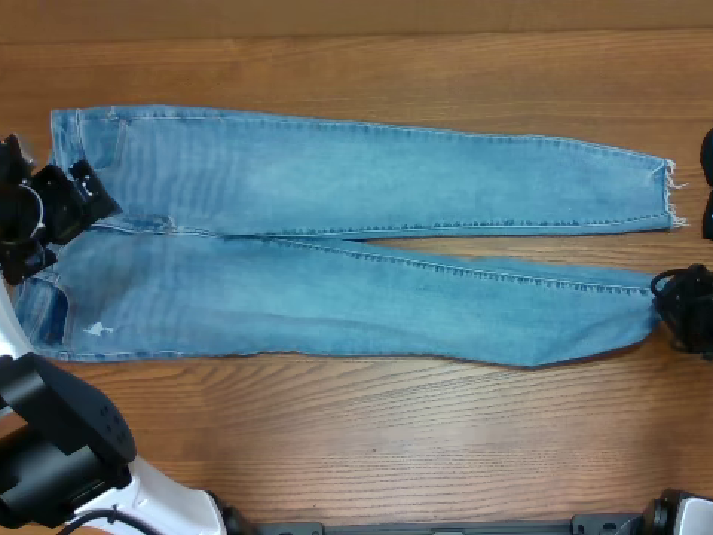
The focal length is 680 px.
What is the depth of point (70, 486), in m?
0.471
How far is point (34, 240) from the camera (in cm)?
67.0
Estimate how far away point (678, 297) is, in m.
0.789
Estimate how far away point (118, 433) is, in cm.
49.5
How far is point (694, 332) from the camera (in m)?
0.778
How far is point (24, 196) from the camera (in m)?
0.638
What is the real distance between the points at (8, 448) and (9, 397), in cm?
7.1
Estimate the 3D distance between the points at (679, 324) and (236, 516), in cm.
53.7
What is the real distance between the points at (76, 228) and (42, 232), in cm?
3.2
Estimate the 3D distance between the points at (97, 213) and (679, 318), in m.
0.652
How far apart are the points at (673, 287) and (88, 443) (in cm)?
62.4
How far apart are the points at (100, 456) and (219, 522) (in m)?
0.237
